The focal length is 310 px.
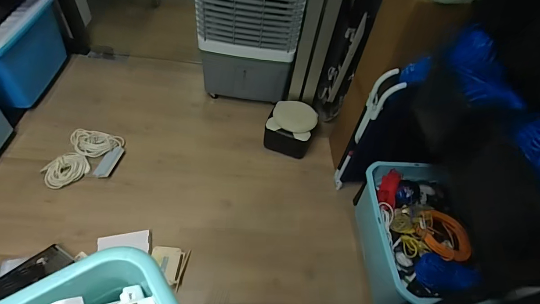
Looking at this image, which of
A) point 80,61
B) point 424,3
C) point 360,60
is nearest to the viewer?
point 424,3

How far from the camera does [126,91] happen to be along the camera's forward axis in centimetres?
208.6

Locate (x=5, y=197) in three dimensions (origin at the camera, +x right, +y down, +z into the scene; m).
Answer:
(-1.315, 0.225, 1.517)

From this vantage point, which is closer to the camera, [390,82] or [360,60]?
[390,82]

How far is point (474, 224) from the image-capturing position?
44.59 inches

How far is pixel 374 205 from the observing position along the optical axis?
1276 millimetres

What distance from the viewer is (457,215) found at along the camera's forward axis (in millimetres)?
1244

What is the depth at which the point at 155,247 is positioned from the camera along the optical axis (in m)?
1.414

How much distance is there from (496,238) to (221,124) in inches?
58.57

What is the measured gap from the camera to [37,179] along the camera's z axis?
1.597 meters

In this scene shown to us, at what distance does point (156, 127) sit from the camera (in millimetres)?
1897

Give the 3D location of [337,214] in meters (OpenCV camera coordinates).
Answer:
(0.365, 0.336, 1.643)

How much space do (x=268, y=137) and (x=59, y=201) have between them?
3.743 ft

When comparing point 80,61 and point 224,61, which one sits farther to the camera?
point 80,61

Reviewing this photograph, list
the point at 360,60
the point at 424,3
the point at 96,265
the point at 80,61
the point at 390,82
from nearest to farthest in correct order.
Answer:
the point at 96,265 < the point at 424,3 < the point at 390,82 < the point at 360,60 < the point at 80,61

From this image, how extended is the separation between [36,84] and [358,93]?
1.924 meters

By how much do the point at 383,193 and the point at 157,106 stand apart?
1497 mm

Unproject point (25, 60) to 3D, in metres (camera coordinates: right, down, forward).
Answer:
(-1.384, -0.516, 1.731)

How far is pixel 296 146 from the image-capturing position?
178.9cm

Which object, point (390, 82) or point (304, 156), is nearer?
point (390, 82)

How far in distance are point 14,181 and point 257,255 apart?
1296 millimetres

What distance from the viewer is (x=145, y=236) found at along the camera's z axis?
4.766 ft

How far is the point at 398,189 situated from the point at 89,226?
1.477 meters
